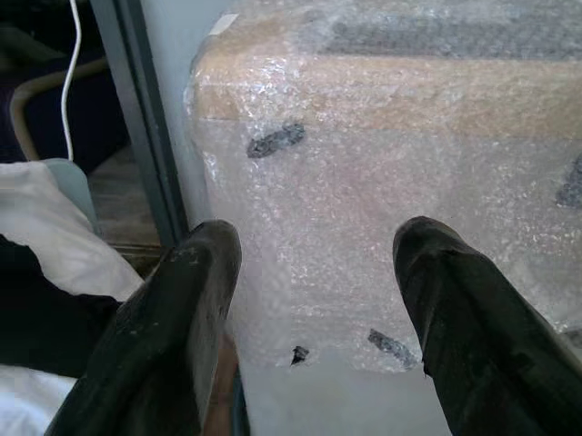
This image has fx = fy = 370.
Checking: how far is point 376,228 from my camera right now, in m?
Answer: 0.34 m
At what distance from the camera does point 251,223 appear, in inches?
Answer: 15 in
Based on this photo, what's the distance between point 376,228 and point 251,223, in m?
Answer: 0.12 m
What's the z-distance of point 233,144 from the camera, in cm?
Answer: 34 cm
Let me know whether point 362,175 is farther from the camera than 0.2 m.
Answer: yes
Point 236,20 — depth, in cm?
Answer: 36 cm
